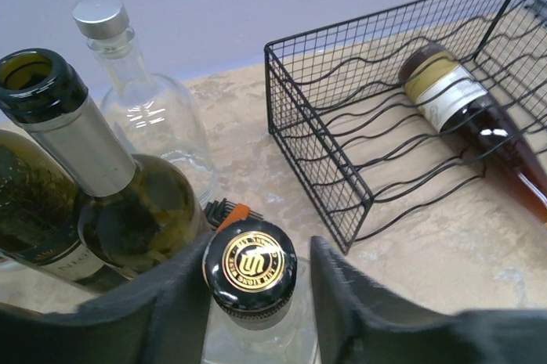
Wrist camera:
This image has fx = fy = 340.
### If you tore the picture into two strips with a vertical tear separating the gold-and-dark label located at column 254, row 256 from the bottle located at column 463, row 113, which strip would the bottle located at column 463, row 113 be on, the right or left strip?
right

### To move the view from the white label located at column 465, row 90 over to the gold-and-dark label located at column 254, row 256, should the frame pan right or left?
left

### If the bottle located at column 463, row 113 and the gold-and-dark label located at column 254, row 256 were towed in a line straight toward the camera, would the gold-and-dark label located at column 254, row 256 be in front?
yes

### If you rotated this photo by 180 degrees, would the gold-and-dark label located at column 254, row 256 be the lower of the two, compared with the bottle located at column 463, row 113?
no

### Suppose the image is a map with north at the top. Is the gold-and-dark label located at column 254, row 256 north of the white label located at column 465, row 90?
no

